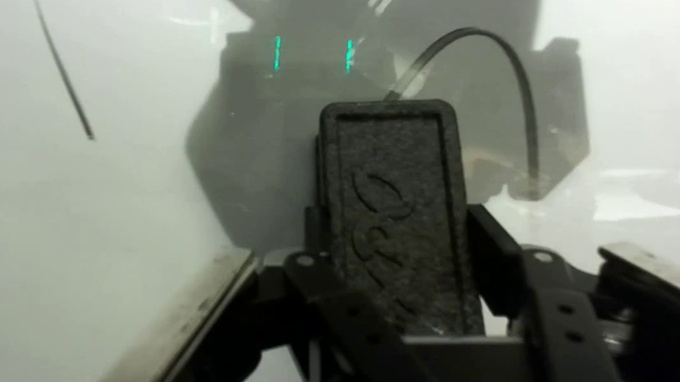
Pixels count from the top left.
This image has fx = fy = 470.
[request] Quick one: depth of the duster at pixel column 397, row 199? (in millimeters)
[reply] Maybe 162 mm.
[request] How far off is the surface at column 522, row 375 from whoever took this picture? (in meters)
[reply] The depth is 0.089 m.
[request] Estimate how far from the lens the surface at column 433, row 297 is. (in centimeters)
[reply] Its depth is about 15.2 cm.
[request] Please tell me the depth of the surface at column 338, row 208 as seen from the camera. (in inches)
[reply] Looks like 6.2 in.
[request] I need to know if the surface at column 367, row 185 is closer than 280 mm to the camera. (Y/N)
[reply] Y
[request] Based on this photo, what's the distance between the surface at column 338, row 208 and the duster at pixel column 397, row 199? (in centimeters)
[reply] roughly 2.1 cm
